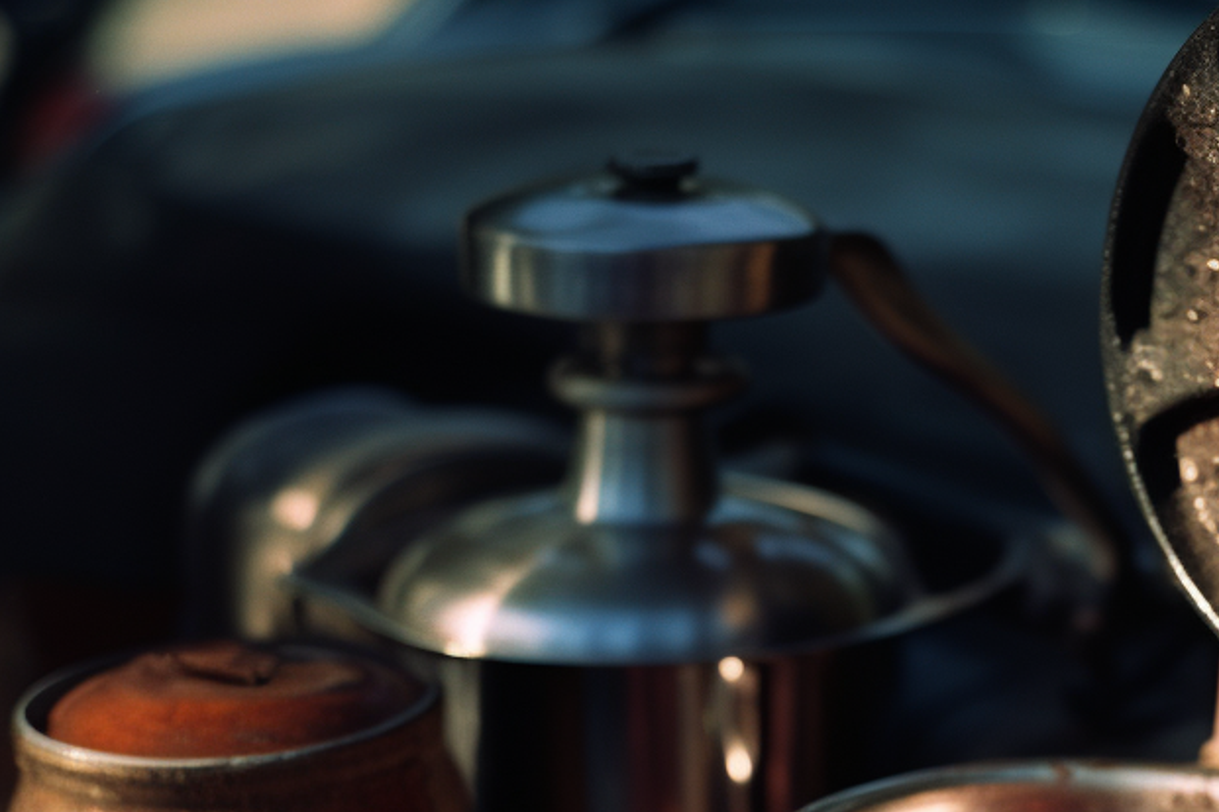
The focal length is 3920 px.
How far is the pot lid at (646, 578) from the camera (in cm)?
70.0
